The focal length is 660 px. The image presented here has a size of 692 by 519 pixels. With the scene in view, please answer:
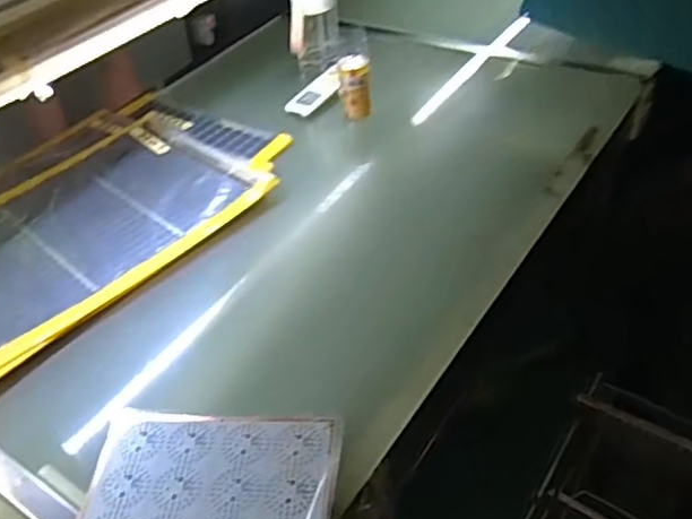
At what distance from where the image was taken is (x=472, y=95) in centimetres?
178.2

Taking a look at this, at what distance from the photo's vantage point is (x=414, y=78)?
1.729 metres

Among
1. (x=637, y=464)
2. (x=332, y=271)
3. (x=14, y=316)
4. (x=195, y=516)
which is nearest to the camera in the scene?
(x=195, y=516)

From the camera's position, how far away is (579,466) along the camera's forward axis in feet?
3.626

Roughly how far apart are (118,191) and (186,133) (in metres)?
0.181

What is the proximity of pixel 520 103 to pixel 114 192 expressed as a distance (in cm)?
102.8

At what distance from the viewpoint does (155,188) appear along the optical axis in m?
1.047

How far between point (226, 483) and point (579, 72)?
1.189 metres

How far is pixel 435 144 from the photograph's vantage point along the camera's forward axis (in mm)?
1811

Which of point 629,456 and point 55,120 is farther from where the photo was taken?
point 55,120

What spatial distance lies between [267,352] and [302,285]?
145 mm

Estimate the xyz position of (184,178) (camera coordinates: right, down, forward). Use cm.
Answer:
(-26.1, -13.1, 106.3)

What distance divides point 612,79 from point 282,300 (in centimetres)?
78.2

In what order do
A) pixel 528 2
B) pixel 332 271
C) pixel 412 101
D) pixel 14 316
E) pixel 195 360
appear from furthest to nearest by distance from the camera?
pixel 412 101 > pixel 528 2 > pixel 332 271 > pixel 195 360 > pixel 14 316

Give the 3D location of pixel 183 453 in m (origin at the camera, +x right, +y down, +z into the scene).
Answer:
(-0.169, 0.203, 0.673)

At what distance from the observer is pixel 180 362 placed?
1132 millimetres

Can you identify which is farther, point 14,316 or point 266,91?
point 266,91

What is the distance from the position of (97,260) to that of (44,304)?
0.102 m

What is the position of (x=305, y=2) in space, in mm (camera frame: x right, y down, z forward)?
(-77, -480, 1267)

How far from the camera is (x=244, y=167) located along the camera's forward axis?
105.7 cm

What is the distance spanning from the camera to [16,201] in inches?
41.32

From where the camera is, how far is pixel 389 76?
1.726 m

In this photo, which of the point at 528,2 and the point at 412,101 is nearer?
the point at 528,2
